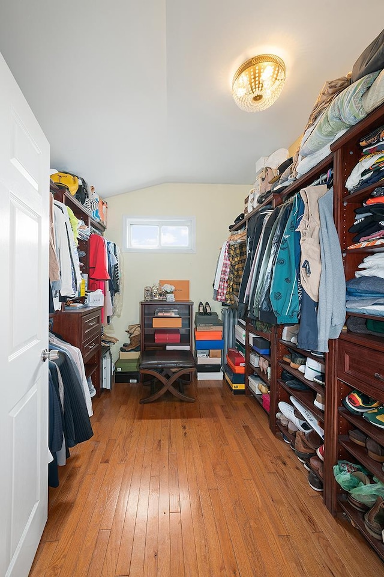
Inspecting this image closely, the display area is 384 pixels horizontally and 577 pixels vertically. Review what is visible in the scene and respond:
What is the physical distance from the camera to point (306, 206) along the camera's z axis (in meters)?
1.58

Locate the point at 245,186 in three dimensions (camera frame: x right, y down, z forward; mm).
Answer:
(756, -1456, 4000)

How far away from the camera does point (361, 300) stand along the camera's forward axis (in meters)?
1.33

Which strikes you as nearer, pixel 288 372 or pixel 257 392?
pixel 288 372

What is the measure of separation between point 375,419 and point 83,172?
10.3ft

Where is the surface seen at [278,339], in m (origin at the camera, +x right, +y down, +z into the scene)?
(0.68, 0.40, 2.20)

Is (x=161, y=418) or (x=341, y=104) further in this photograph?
(x=161, y=418)

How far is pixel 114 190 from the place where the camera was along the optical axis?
144 inches

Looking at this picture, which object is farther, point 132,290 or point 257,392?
point 132,290

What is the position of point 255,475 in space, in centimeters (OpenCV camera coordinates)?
(40, 118, 177)

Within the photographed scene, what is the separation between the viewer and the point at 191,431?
91.1 inches

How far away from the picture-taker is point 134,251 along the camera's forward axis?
12.8 feet

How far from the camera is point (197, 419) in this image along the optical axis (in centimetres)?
251

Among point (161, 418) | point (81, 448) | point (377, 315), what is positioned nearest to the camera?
point (377, 315)

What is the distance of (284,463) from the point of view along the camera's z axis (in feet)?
6.22

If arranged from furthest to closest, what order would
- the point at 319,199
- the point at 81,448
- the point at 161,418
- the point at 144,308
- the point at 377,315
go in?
the point at 144,308 → the point at 161,418 → the point at 81,448 → the point at 319,199 → the point at 377,315

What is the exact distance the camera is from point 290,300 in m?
1.62

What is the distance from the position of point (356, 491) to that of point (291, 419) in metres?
0.72

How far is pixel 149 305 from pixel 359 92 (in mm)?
2854

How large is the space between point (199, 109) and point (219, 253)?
1932 millimetres

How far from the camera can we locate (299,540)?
1323mm

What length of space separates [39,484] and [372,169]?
203 cm

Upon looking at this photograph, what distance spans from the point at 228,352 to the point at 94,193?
8.17 feet
